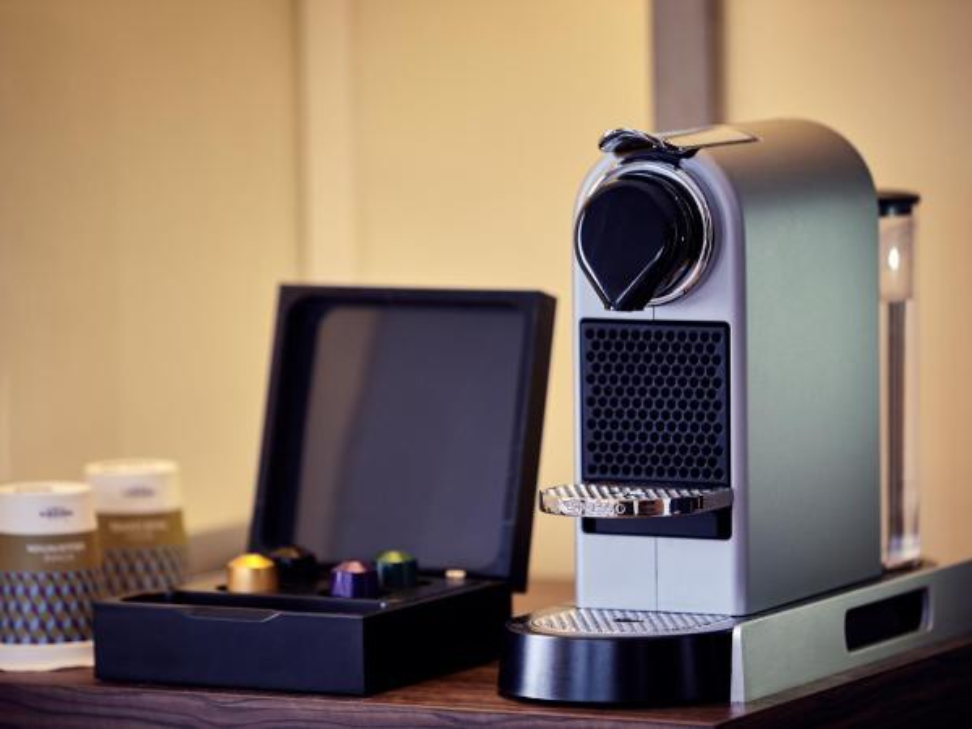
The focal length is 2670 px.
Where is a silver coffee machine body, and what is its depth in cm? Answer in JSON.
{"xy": [729, 373], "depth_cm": 127.6}
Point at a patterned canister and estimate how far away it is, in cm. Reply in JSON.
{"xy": [140, 524], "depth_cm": 151.4}
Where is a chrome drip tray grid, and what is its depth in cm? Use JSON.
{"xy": [622, 622], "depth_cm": 127.9}
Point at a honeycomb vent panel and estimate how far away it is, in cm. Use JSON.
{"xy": [655, 402], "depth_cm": 129.9}
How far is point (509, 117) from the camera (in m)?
1.727
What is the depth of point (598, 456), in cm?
131.3
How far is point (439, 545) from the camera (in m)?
1.503
